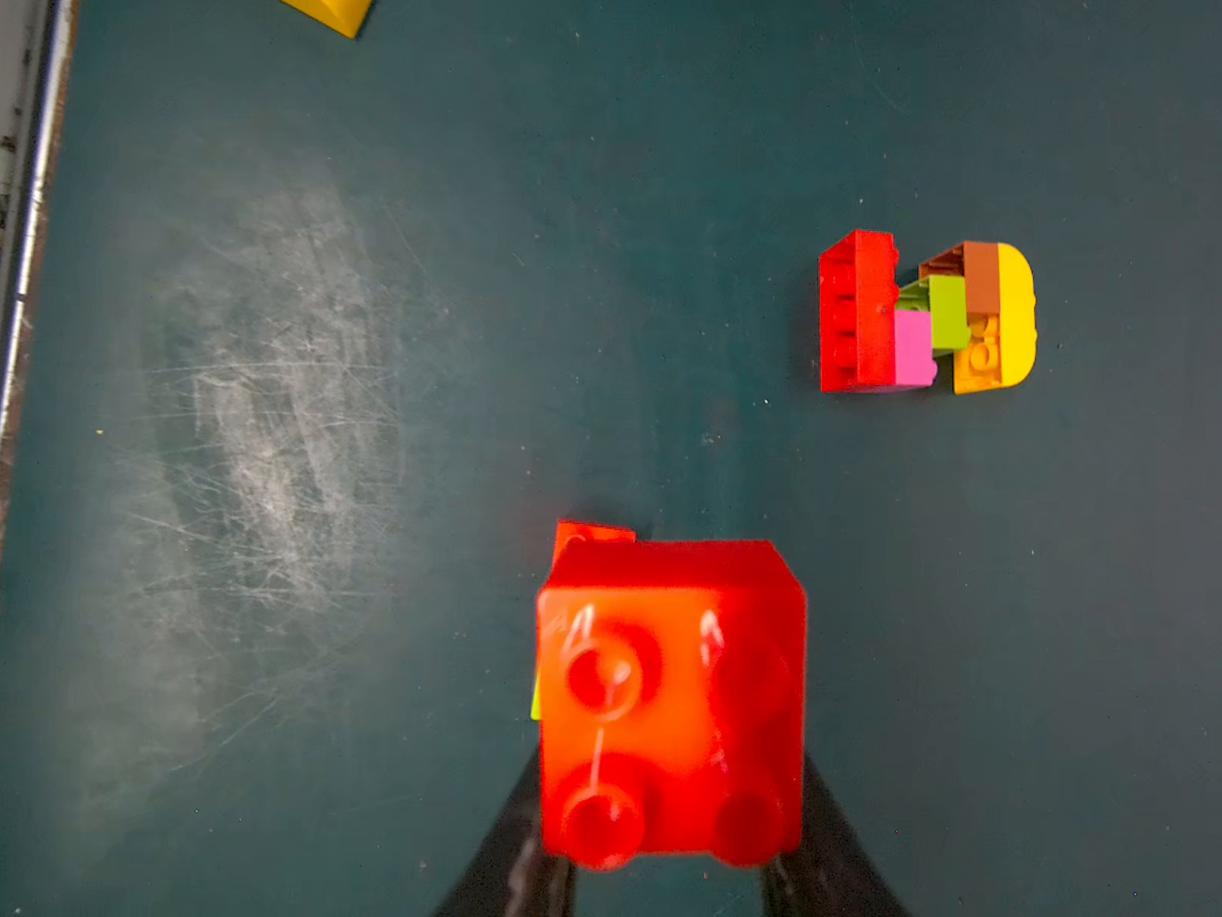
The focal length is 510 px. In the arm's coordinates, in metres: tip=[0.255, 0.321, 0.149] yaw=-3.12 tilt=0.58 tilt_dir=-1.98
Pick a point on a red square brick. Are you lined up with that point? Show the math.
Red square brick: pixel (671, 682)
Going straight down, the gripper lands at: (653, 745)
Offset right in the picture ≈ -0.006 m (as if seen from straight overhead; perspective puts the point's pixel right of the landing spot)
Offset up in the picture ≈ 0.022 m
Picture right, in the arm's axes = (cos(yaw), sin(yaw)) = (cos(-3.12), sin(-3.12)) = (-1.000, -0.022)
Picture up, in the arm's axes = (-sin(yaw), cos(yaw)) = (0.022, -1.000)
Move = offset right * picture right + offset up * picture up = -0.006 * (-1.000, -0.022) + 0.022 * (0.022, -1.000) = (0.006, -0.022) m
Goal = tip + move = (0.255, 0.321) + (0.006, -0.022) = (0.261, 0.299) m
Distance to move = sqrt(0.006^2 + (-0.022)^2) = 0.023 m
Lined up (within 0.02 m)? 0.023 >= 0.02, so no
